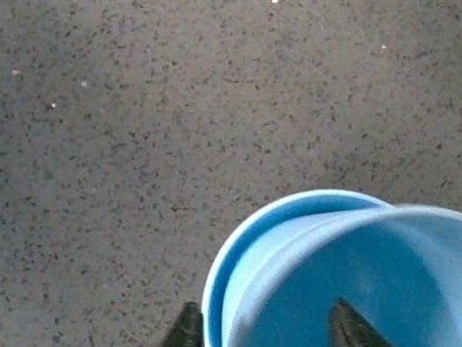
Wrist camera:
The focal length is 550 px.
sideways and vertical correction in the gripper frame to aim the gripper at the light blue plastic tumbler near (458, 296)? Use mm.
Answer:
56 mm right and 27 mm down
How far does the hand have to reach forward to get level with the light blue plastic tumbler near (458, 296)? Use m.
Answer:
~0.04 m
